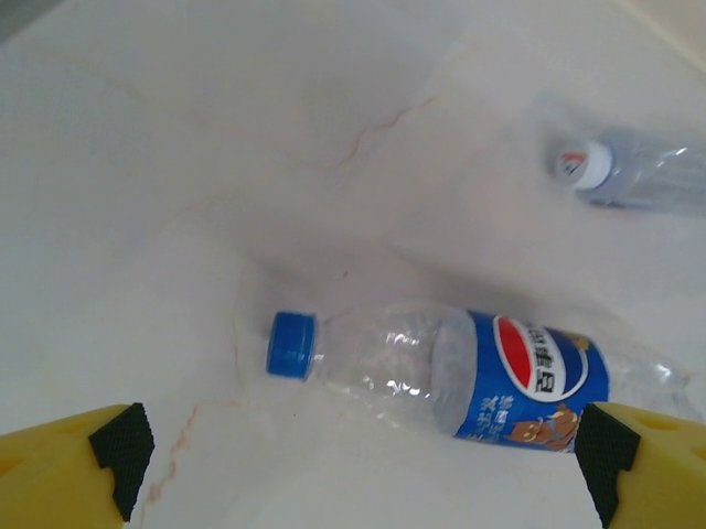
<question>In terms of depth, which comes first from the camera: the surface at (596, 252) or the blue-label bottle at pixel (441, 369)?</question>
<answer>Pretty sure it's the blue-label bottle at pixel (441, 369).</answer>
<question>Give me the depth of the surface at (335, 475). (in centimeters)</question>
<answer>The surface at (335, 475) sits about 22.0 centimeters away.</answer>
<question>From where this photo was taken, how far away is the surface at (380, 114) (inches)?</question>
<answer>The camera is 11.2 inches from the surface at (380, 114).</answer>
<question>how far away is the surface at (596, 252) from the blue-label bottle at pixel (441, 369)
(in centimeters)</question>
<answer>16.4 centimeters or so.</answer>
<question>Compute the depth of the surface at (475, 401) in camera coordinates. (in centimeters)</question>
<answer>Around 19.6 centimeters.</answer>
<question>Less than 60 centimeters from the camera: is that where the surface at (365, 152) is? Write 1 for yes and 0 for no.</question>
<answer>1</answer>
